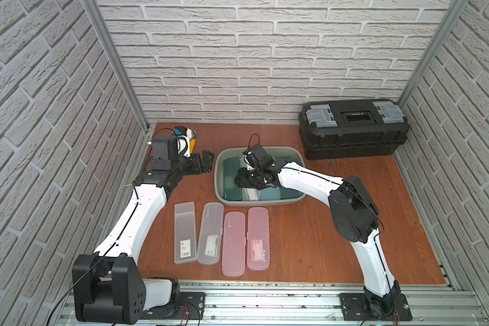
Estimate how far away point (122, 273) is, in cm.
40.1
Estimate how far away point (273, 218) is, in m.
0.94
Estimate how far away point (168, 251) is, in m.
0.86
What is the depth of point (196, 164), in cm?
74.5
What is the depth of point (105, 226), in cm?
96.3
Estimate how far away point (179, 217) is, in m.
0.92
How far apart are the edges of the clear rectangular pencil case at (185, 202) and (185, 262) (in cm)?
21.0
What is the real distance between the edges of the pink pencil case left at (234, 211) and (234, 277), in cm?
22.0
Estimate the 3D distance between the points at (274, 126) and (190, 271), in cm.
73.5
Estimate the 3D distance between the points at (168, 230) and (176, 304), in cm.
27.9
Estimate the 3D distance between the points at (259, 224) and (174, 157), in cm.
42.0
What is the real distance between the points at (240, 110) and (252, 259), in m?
0.67
